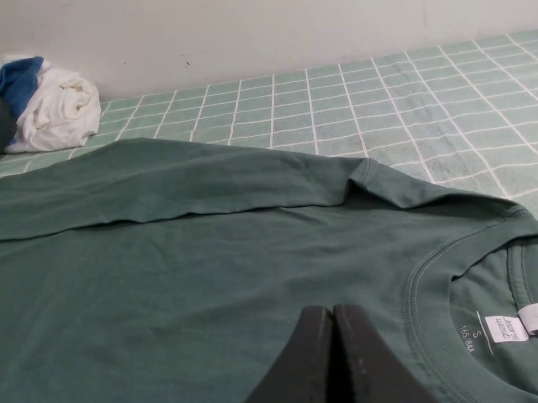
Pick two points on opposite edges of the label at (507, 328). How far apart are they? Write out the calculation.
Actual size ≈ 2.0 cm
Edges: (489, 330), (523, 327)
Size in the image = √((523 - 489)² + (330 - 327)²) = 34 px
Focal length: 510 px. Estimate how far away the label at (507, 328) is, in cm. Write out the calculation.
Distance = focal length × actual size / size in the image = 510 × 2.0 / 34 = 30.0 cm
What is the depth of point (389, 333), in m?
0.309
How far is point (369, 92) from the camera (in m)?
0.656
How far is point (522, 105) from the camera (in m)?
0.550
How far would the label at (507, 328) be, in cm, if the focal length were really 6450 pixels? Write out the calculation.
Distance = focal length × actual size / size in the image = 6450 × 2.0 / 34 = 379.4 cm
